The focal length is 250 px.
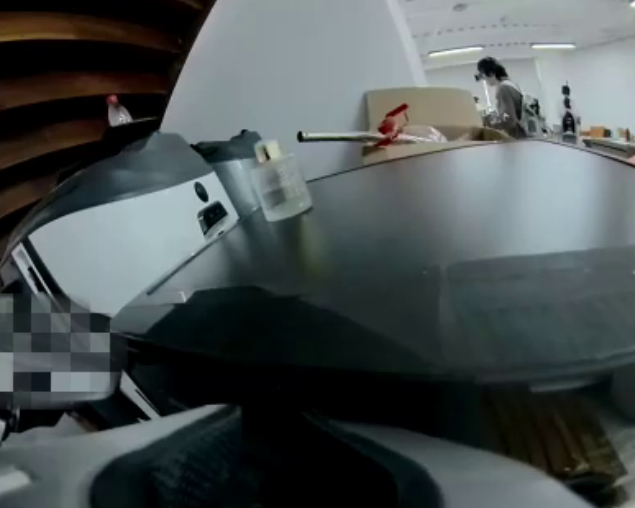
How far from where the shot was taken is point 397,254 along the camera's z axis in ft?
0.466

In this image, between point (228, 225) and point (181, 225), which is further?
point (228, 225)

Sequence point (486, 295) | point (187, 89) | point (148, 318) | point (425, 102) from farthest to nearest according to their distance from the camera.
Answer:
1. point (187, 89)
2. point (425, 102)
3. point (148, 318)
4. point (486, 295)

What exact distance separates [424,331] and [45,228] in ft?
1.911

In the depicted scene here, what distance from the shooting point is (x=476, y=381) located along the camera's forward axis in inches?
2.76

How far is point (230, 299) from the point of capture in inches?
5.42

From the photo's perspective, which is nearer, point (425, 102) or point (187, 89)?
point (425, 102)

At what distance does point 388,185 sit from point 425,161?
6.40 inches

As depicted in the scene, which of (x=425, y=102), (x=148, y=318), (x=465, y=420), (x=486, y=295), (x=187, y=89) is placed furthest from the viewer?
(x=187, y=89)

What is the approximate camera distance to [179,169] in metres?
0.496

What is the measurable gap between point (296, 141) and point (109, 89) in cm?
110.4

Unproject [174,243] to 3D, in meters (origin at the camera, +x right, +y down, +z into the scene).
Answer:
(-0.277, -0.027, 0.435)

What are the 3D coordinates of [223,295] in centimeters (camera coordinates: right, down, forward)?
(-5.7, 2.5, 14.2)

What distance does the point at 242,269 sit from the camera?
0.567ft

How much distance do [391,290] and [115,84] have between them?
1.690 meters

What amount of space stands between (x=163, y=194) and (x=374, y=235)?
439 millimetres

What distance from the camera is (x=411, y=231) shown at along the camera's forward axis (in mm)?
161

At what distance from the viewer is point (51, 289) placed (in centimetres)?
33.6

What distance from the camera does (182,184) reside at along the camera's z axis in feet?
1.609

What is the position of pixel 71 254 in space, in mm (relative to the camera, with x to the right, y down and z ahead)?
(-447, -13, 321)

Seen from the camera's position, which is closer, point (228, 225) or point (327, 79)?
point (228, 225)

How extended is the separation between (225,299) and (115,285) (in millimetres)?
387

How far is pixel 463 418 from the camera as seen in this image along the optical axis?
7.5 cm
